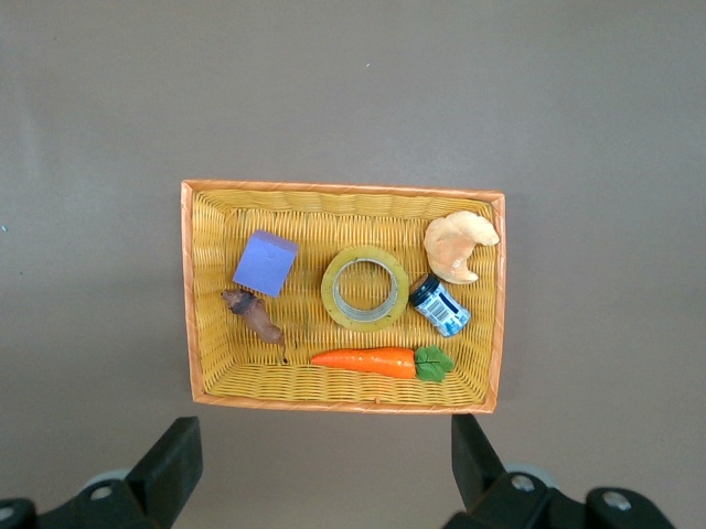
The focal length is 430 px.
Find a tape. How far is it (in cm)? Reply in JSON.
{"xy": [359, 320], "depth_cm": 55.2}
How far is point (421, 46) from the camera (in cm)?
54.8
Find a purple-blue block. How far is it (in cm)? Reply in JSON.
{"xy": [266, 263], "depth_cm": 51.5}
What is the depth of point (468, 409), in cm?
54.3
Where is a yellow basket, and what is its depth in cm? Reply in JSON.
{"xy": [238, 371], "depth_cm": 57.6}
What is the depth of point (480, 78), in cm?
55.3
